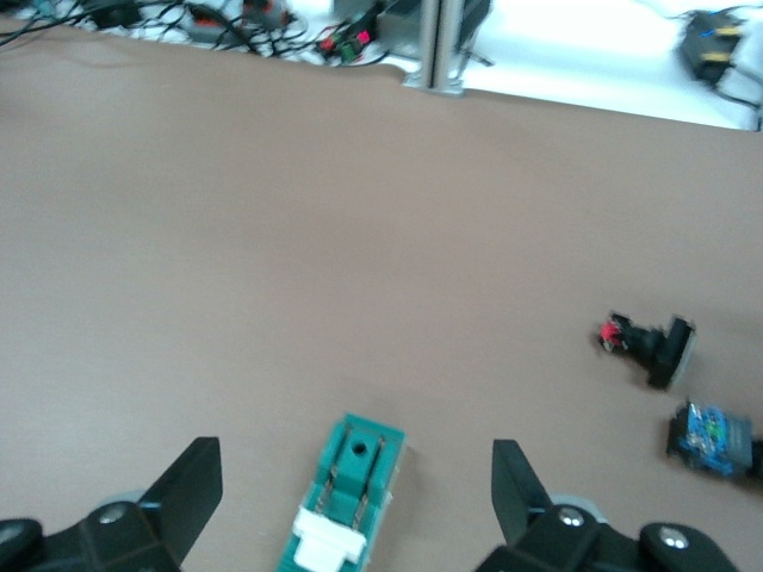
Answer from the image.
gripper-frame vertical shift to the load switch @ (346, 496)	Down by 0.07 meters
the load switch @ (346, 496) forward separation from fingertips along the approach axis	0.10 meters
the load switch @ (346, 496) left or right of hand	Left
